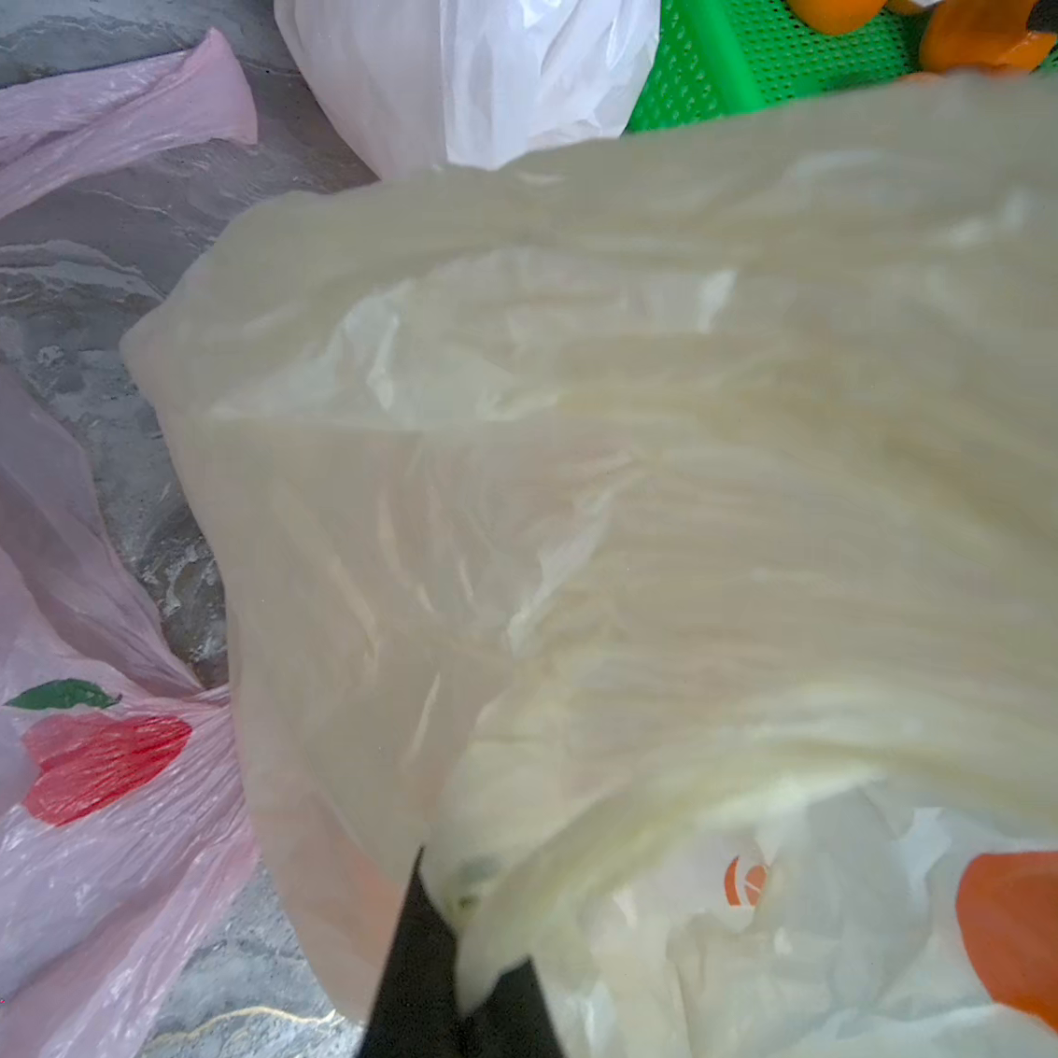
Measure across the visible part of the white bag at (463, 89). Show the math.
Actual span ~ 12.6 cm
Edge pixels: (312, 89), (641, 89)
Span in pixels = 641 - 312 = 329 px
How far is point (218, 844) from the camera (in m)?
0.235
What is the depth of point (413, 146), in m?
0.228
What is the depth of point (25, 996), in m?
0.205
